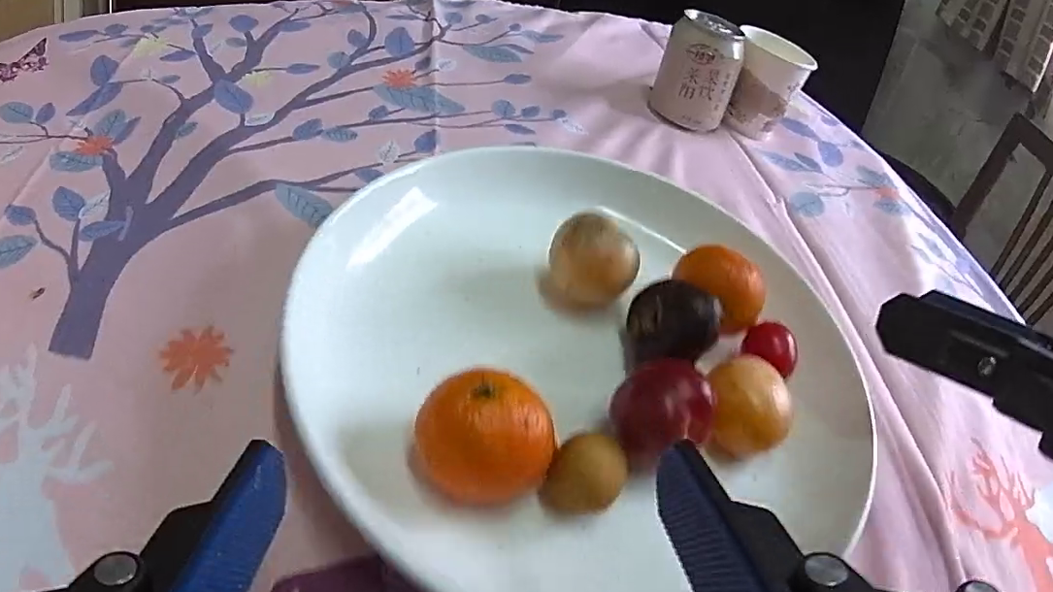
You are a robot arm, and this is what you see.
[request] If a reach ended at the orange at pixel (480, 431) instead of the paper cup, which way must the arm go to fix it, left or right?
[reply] Right.
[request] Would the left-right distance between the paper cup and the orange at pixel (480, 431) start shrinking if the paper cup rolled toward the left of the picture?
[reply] Yes.
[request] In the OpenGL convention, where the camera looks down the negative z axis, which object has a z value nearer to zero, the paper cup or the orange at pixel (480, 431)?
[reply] The orange.
